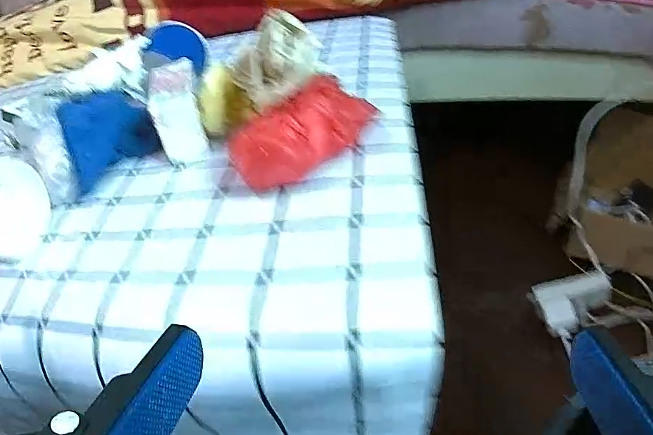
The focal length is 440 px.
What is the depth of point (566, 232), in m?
0.850
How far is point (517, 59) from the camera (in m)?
0.715
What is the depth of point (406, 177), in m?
0.275
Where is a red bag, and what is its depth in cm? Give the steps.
Position in the image: (308, 130)
Edges: (281, 102), (321, 162)
Size in the image = sqrt((321 - 281)**2 + (162 - 102)**2) = 72 px
True size ~ 4.6 cm
Distance from the camera = focal length * true size / size in the image = 440 * 4.6 / 72 = 28.1 cm
